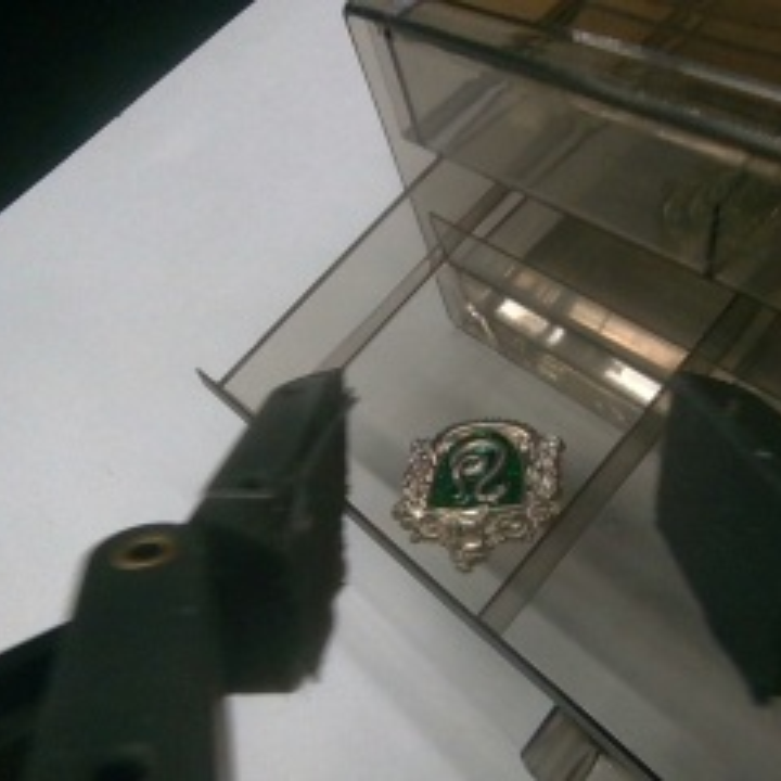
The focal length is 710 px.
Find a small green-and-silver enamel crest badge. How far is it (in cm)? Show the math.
Pixel: (479, 479)
Opposite edges: (473, 565), (481, 422)
Apparent size = √((481 − 473)² + (565 − 422)²) = 143 px
Physical size ≈ 3.1 cm
Distance = focal length × physical size / apparent size = 710 × 3.1 / 143 = 15.4 cm
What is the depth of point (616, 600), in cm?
16.8
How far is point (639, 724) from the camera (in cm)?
15.4
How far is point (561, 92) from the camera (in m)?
0.113
